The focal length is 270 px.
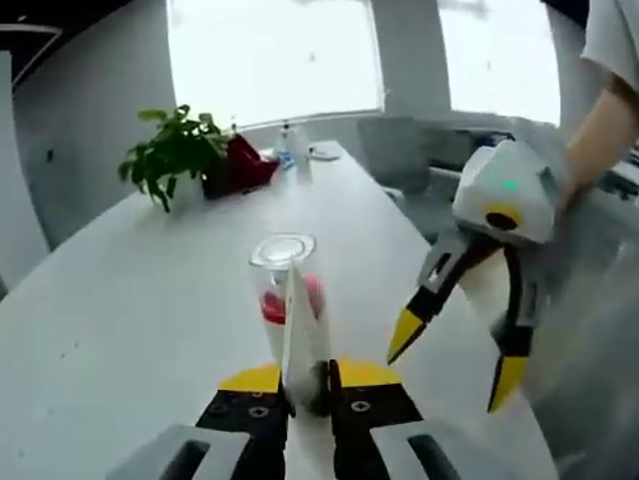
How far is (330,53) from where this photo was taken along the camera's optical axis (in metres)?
1.92

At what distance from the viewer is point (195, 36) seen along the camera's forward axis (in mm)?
1660

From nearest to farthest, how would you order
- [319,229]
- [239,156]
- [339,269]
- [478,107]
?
[339,269], [319,229], [239,156], [478,107]

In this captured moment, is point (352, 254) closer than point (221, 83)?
Yes

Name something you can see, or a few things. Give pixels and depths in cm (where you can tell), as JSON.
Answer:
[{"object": "white pump bottle", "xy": [286, 159]}, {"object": "potted plant", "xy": [165, 149], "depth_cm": 66.0}]

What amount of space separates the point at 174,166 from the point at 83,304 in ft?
1.52

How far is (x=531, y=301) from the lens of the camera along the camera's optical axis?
14.8 cm

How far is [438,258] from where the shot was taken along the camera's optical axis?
202 millimetres

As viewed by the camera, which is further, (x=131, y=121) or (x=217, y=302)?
(x=131, y=121)

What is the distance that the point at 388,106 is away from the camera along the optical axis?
2.12m

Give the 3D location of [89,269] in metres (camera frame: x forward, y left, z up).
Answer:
(0.502, 0.588, -0.079)

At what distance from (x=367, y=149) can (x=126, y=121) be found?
216.6 cm

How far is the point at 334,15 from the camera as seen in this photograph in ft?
5.74

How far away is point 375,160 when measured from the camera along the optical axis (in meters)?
1.53

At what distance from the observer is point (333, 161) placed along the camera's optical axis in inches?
44.82

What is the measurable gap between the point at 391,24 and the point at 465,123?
1197 millimetres

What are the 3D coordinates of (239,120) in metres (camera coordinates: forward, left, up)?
(2.080, 0.677, 1.032)

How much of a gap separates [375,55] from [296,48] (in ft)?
2.27
